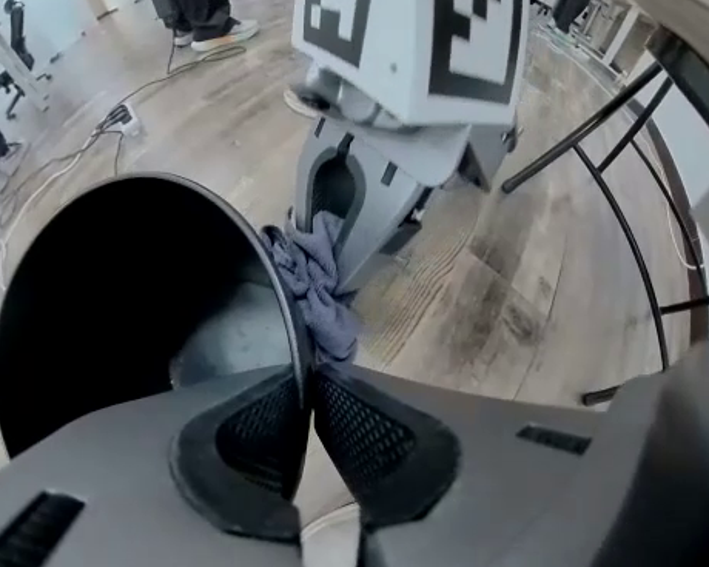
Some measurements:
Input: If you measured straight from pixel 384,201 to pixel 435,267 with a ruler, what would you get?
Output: 290 mm.
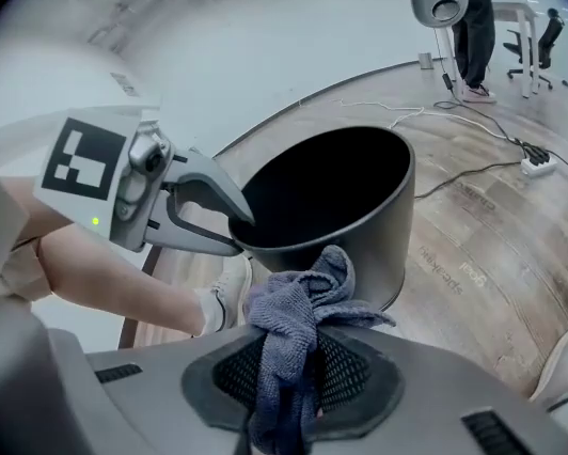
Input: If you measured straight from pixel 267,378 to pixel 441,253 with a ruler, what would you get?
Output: 371 mm.
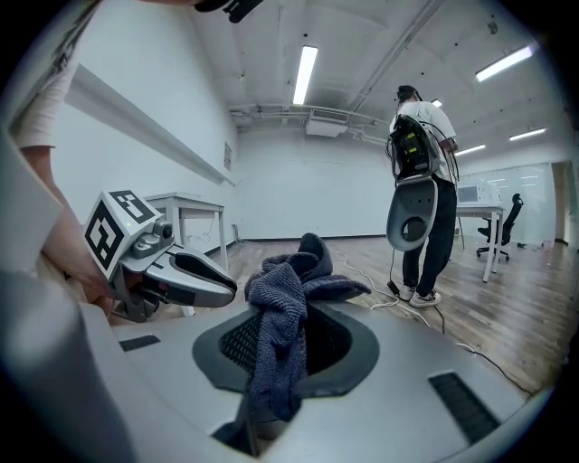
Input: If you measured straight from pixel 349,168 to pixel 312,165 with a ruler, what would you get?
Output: 1029 mm.
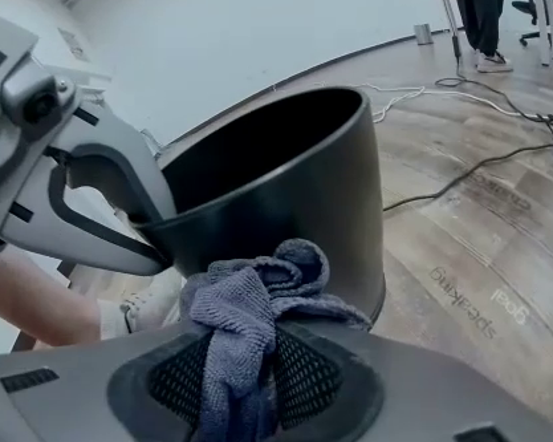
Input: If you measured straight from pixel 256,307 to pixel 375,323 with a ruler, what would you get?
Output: 223 mm.
